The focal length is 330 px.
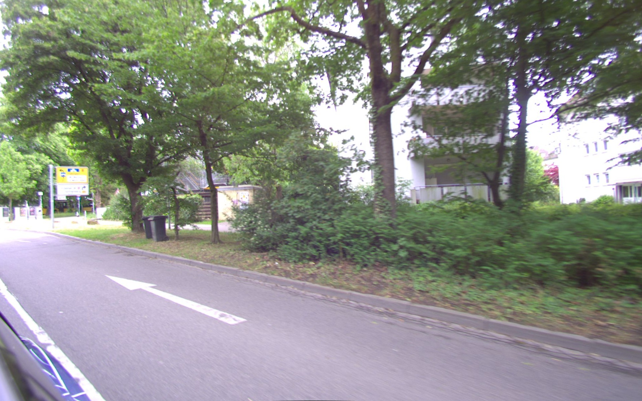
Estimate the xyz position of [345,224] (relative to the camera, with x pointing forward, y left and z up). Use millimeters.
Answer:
(6898, -603, -512)

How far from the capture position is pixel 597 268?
4.35 meters

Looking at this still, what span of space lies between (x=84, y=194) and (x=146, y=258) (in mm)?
14333

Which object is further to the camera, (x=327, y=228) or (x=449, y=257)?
(x=327, y=228)

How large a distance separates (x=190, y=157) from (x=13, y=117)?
23.2ft

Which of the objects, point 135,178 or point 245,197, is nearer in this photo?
point 135,178

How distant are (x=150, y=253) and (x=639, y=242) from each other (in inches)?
452

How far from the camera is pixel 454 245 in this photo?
16.9 feet

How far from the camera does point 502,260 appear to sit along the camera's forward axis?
199 inches

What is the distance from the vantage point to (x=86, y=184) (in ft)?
69.1

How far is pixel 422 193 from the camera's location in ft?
62.0

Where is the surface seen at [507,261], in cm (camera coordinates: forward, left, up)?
(486, -279, -88)

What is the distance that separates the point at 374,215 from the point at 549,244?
2799 millimetres

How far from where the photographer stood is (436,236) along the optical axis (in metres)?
5.88

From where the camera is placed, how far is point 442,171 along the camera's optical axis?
6816 millimetres

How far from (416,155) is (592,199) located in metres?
21.6

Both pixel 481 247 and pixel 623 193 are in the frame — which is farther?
pixel 623 193

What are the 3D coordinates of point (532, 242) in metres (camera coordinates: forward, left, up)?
(5.40, -3.50, -0.67)

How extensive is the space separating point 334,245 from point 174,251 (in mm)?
6443

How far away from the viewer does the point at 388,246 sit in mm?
6126

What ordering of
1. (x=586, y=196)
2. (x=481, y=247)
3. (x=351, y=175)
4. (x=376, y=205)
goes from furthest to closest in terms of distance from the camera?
(x=586, y=196) → (x=351, y=175) → (x=376, y=205) → (x=481, y=247)

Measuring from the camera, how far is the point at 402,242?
589 cm

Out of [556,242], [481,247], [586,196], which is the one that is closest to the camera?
[556,242]
